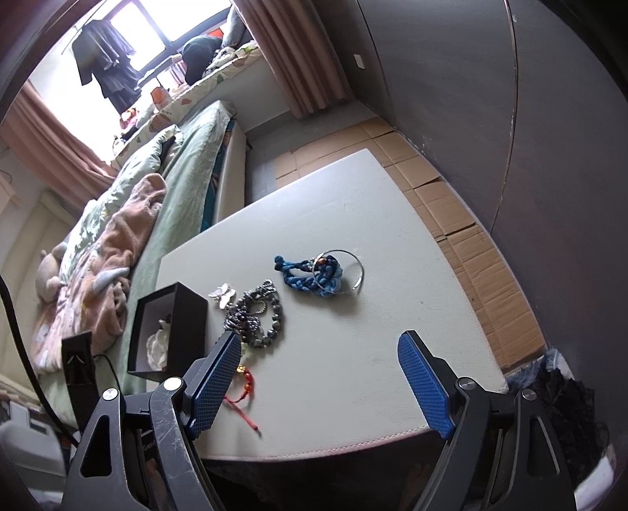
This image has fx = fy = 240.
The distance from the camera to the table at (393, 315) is 207 millimetres.
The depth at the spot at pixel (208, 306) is 307 millimetres.
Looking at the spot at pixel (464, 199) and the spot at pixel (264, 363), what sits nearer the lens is the spot at pixel (264, 363).
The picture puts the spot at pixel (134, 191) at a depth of 617 millimetres.
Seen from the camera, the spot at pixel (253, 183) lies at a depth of 1275 millimetres.
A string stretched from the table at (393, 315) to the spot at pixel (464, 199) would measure 735 millimetres.
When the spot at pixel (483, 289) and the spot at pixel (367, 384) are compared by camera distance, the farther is the spot at pixel (483, 289).
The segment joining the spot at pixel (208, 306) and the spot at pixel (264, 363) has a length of 129 millimetres.
